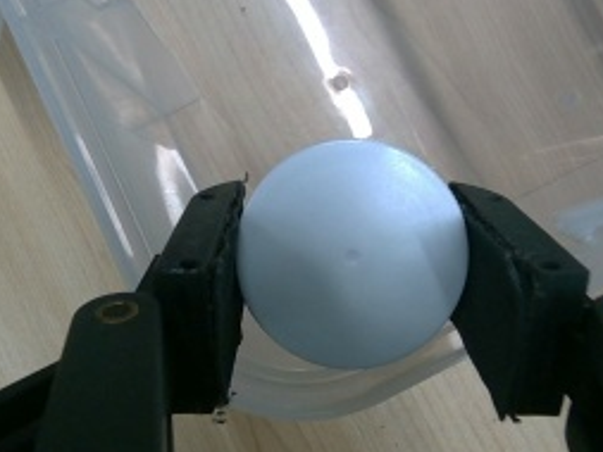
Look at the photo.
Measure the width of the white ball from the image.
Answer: Approximately 3.8 cm.
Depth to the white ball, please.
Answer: Approximately 8.5 cm.
